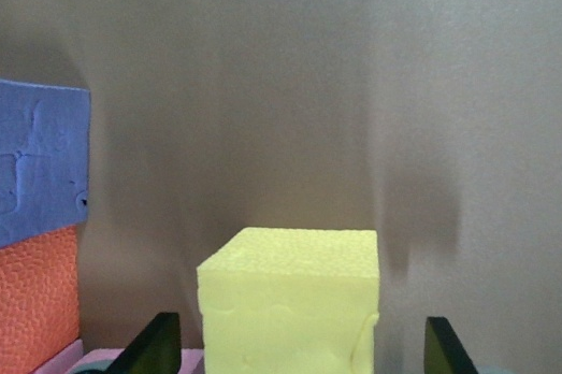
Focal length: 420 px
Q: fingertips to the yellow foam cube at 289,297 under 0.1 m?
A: Yes.
